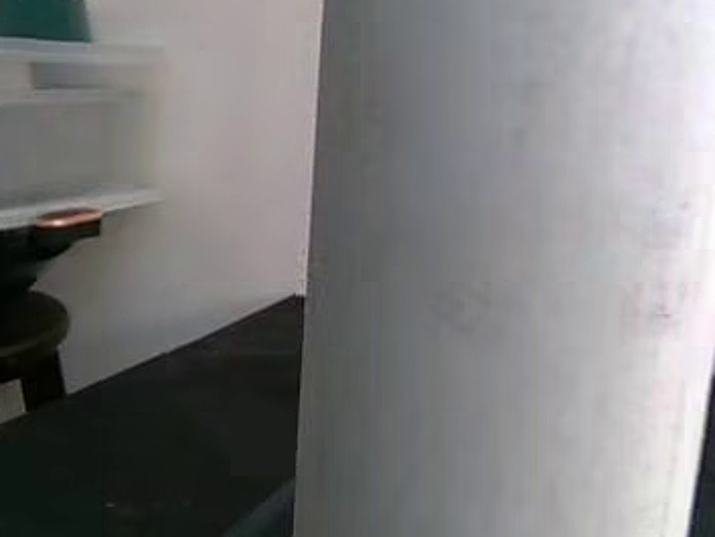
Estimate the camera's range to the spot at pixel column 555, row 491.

approx. 61 millimetres

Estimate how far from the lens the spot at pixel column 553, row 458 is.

approx. 60 millimetres

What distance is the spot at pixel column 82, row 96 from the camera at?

approx. 755 millimetres

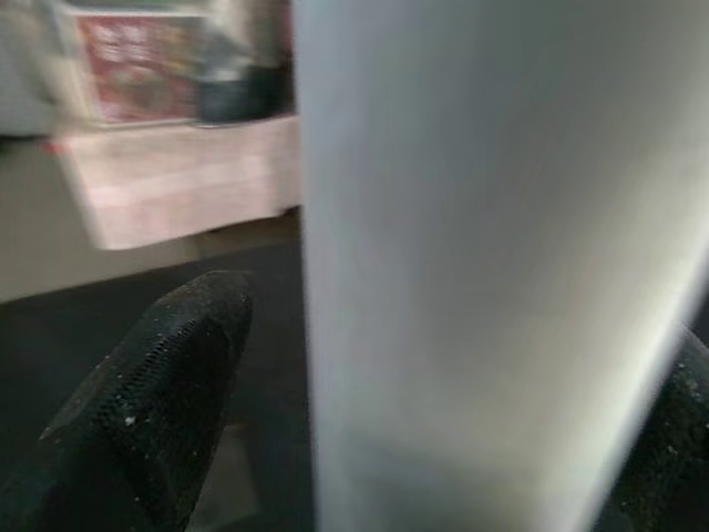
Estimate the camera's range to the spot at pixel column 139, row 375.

approx. 63 millimetres

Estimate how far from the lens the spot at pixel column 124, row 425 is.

approx. 60 millimetres

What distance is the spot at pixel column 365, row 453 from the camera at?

approx. 67 millimetres

